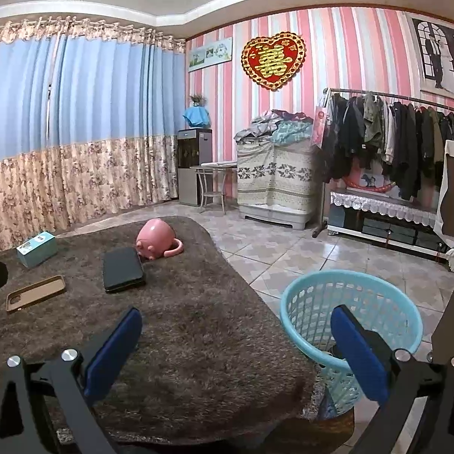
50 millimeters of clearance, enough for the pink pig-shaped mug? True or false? false
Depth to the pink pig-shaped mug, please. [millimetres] about 461 millimeters
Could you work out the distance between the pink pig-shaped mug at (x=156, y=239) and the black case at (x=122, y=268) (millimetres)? about 94 millimeters
